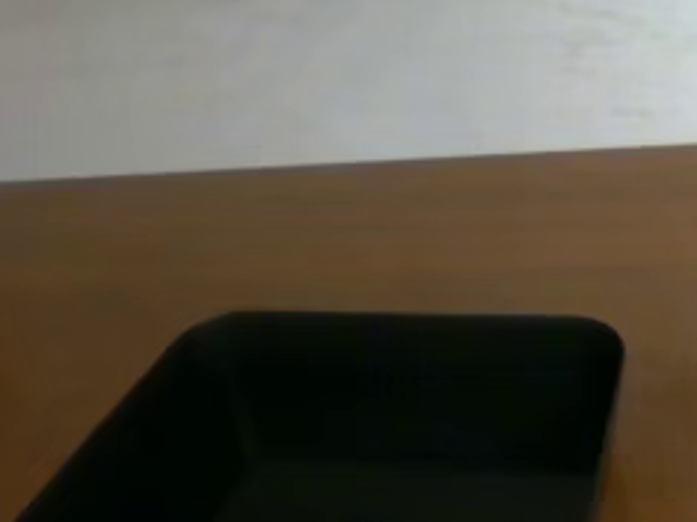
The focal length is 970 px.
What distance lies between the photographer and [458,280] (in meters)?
0.499

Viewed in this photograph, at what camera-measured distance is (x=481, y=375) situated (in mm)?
377

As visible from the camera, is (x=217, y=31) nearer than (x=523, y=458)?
No

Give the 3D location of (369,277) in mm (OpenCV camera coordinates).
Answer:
(13, 9, 522)

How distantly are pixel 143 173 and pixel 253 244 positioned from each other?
0.169 metres

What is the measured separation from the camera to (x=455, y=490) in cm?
36.4

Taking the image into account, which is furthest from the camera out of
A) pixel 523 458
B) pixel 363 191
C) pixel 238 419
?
pixel 363 191

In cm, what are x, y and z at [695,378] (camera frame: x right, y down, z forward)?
(14.5, 4.9, 38.6)

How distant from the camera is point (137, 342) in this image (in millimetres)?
514

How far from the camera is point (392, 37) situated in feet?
2.025

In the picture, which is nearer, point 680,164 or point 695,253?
point 695,253

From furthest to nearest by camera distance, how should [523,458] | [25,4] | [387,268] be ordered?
[25,4] → [387,268] → [523,458]

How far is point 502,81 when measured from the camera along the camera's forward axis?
60.9 cm

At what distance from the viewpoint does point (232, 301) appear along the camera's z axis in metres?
0.531

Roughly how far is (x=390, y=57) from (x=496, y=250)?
0.560 ft

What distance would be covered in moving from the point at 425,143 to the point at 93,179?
0.246m

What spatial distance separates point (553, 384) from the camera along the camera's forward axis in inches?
14.36

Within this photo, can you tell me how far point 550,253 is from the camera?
504 mm

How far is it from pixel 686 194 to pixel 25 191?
462 millimetres

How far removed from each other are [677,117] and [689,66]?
1.32 inches

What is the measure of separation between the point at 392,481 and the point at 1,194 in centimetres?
46.0

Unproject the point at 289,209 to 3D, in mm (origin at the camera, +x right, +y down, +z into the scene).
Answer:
(-34, -32, 622)
